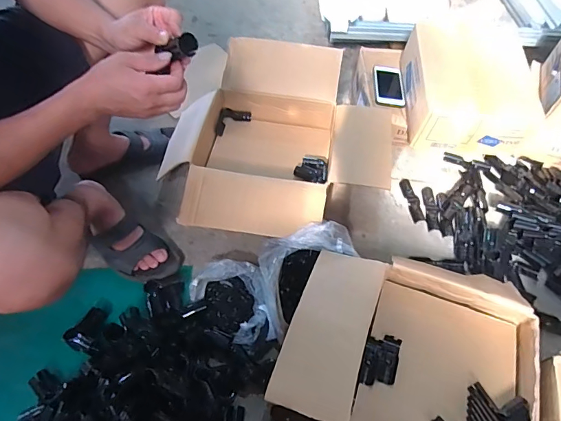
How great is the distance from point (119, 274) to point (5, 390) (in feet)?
0.89

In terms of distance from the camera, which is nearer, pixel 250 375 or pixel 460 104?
pixel 250 375

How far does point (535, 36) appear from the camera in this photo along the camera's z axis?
4.124ft

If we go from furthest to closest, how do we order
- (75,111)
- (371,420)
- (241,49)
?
(241,49)
(371,420)
(75,111)

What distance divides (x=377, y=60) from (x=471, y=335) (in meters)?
0.78

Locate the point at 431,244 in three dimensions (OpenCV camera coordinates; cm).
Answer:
(36.0, 8.1, 95.2)

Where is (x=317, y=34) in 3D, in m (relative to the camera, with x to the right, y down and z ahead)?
(0.135, -0.638, 1.468)

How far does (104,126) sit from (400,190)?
0.75 m

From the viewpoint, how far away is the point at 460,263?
914 millimetres

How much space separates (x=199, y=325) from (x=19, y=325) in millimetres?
335

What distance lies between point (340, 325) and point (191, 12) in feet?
4.33

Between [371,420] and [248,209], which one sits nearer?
[371,420]

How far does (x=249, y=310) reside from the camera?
2.727ft

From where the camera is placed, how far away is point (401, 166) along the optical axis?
3.652ft

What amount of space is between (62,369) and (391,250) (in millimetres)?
718

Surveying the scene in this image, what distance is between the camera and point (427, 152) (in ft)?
3.81

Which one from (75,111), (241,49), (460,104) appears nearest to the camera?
(75,111)

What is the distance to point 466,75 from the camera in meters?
0.94

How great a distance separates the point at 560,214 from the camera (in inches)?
37.41

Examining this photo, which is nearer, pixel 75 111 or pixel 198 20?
pixel 75 111

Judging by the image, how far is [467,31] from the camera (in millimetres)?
1052

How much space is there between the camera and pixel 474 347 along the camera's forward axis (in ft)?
2.43

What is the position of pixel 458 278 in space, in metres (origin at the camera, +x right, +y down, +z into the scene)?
(0.357, 0.136, 0.797)
